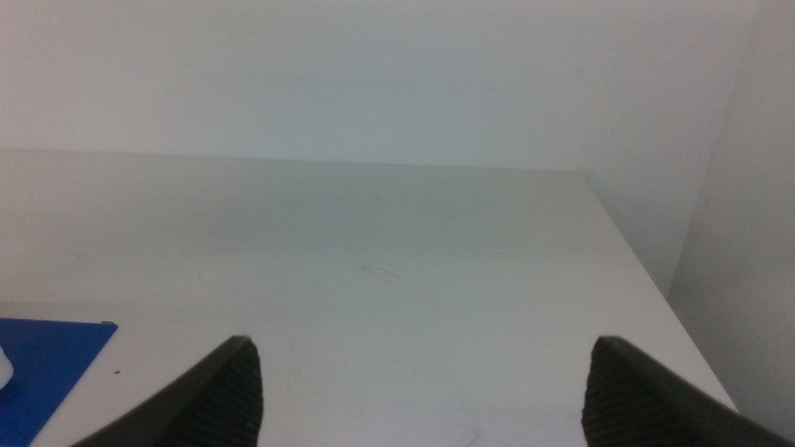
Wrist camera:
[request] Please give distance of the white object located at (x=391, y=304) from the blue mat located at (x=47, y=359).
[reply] Approximately 21.8 centimeters.
